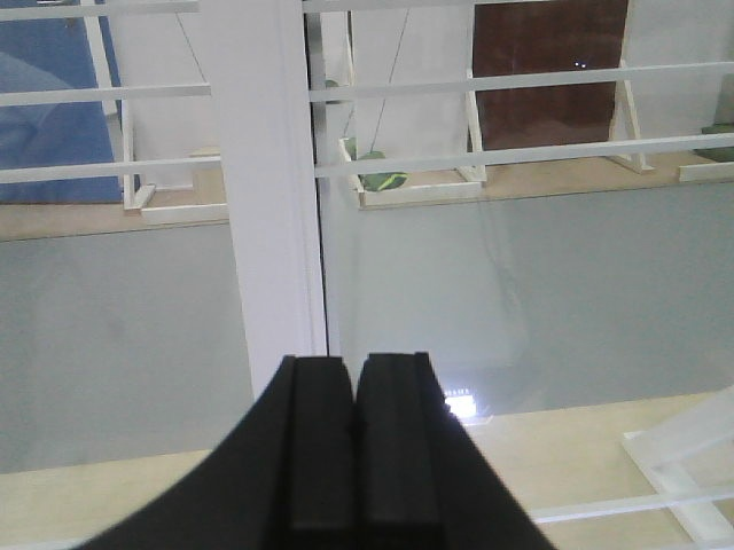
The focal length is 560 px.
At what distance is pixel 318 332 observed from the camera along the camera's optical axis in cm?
54.6

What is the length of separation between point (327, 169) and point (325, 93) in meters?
0.06

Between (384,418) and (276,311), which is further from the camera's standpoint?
(276,311)

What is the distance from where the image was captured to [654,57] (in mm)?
483

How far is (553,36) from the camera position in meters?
0.47

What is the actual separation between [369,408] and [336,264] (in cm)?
43.5

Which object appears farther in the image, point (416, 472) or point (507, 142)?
point (507, 142)

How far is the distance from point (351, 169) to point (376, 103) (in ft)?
0.19

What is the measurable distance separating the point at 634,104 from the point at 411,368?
481mm

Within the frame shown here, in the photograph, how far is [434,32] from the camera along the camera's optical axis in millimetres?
457

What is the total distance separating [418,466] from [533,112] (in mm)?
460

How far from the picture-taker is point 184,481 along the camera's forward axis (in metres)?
0.08

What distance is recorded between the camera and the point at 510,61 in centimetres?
47.2

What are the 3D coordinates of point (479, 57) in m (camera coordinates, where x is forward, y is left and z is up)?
(0.469, -0.102, 0.160)

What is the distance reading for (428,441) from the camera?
0.286ft

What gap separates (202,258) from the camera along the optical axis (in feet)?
1.76

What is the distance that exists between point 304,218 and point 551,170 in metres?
0.23

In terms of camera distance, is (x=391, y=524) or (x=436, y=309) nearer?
(x=391, y=524)

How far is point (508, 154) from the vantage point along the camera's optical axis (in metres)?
0.51

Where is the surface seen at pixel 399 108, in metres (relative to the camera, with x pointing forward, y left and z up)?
(0.478, -0.037, 0.121)

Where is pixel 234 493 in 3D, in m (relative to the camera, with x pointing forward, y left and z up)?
(0.075, 0.016, -0.032)
